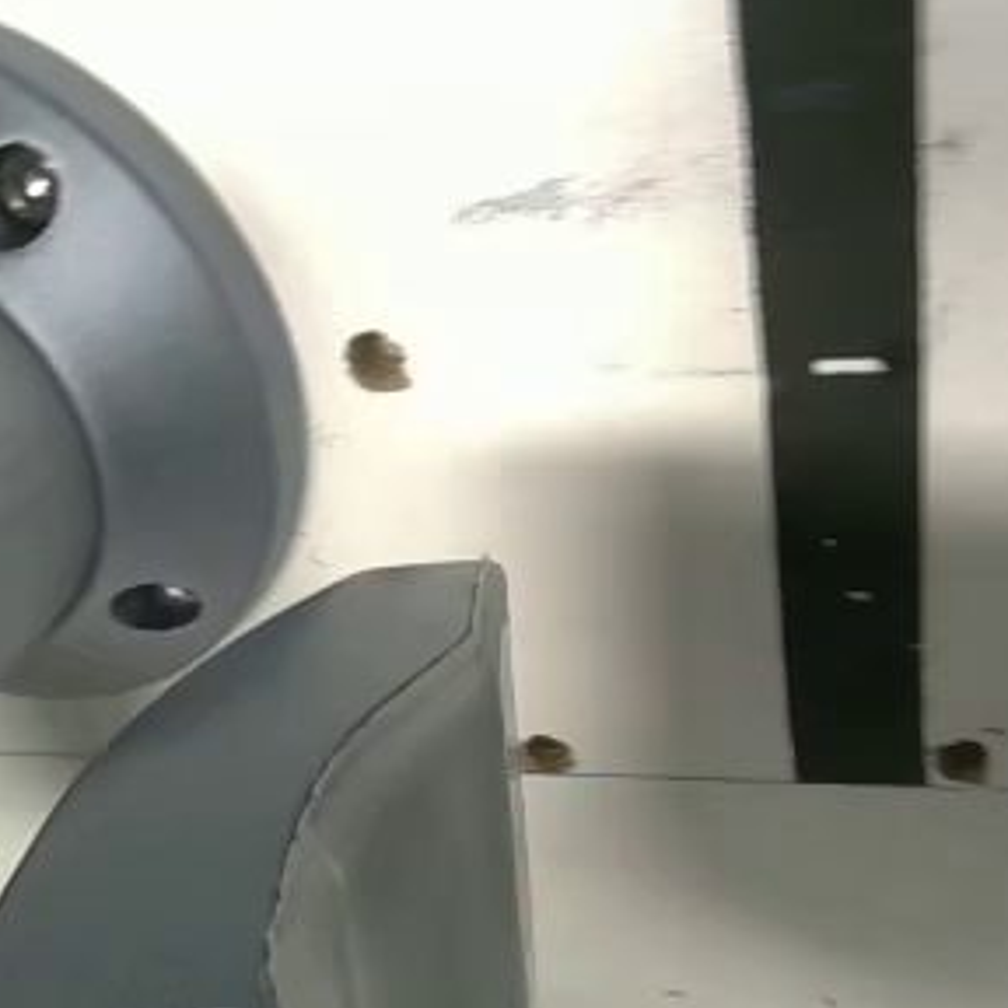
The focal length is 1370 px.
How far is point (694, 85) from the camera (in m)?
0.156
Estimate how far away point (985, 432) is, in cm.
17.2
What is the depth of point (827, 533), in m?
0.186
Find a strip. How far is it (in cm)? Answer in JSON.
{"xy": [824, 320], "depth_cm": 16.9}
